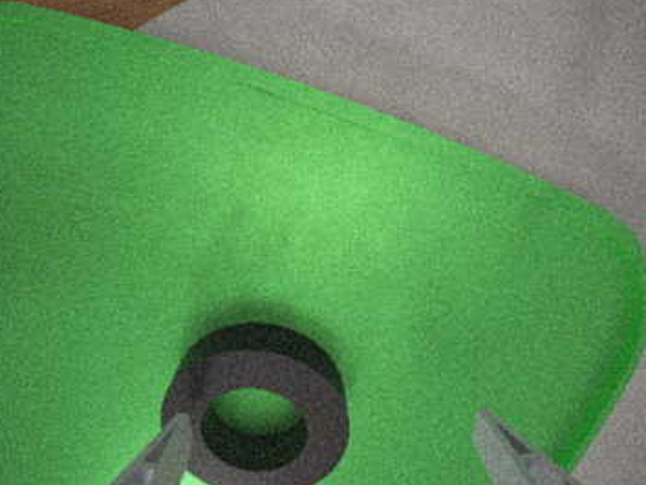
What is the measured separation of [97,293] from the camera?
140 millimetres

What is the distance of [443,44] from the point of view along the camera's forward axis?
0.13 m

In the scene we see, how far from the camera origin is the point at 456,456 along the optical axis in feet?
0.53

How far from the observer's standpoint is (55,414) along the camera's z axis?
0.499 ft

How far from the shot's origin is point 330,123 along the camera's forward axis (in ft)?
0.43

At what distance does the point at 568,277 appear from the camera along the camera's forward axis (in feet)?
0.48

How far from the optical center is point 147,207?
134 mm

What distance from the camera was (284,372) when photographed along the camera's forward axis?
0.421 feet

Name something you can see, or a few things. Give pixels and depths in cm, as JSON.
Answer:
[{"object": "tray", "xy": [196, 227], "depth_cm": 13.6}]
